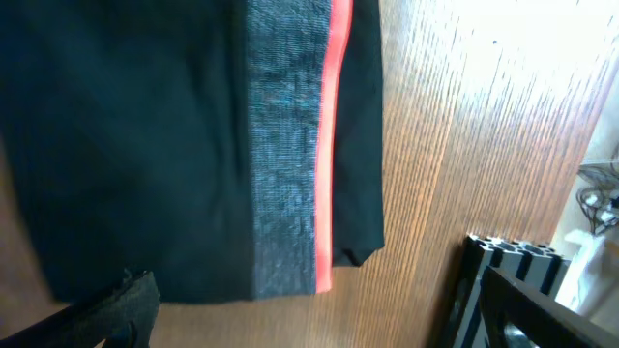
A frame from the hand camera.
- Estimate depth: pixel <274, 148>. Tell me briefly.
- The scene depth at pixel <274, 148> is 17.5 cm.
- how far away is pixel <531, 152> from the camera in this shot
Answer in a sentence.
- The distance between the camera and pixel <531, 152> comes out to 20.5 cm.
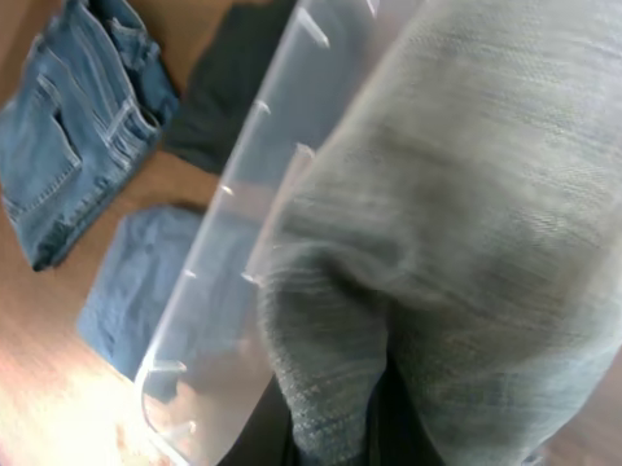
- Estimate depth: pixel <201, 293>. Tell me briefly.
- The scene depth at pixel <201, 293> is 24.5 cm.
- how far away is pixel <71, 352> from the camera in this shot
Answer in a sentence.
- The distance between the camera and pixel <71, 352> comes out to 46.1 cm.
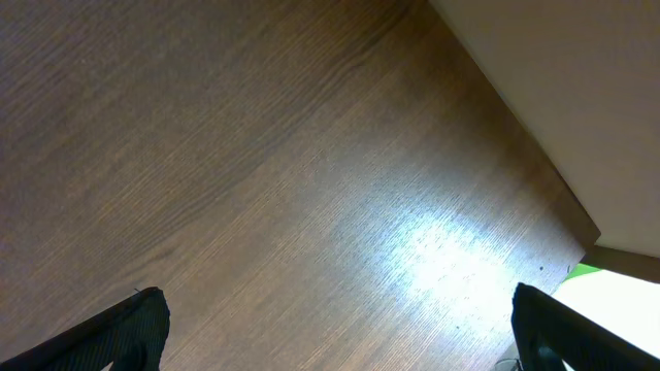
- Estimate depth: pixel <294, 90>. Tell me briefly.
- The scene depth at pixel <294, 90> is 34.1 cm.
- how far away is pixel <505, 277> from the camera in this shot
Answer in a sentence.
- The distance between the camera and pixel <505, 277> comes out to 41.7 cm.
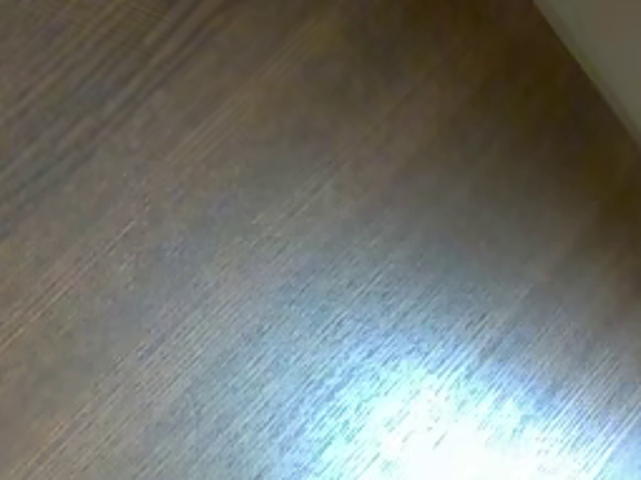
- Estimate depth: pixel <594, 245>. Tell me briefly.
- The scene depth at pixel <594, 245> is 44.1 cm.
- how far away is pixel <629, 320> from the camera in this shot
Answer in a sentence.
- The distance between the camera and pixel <629, 320> comes out to 45.0 cm.
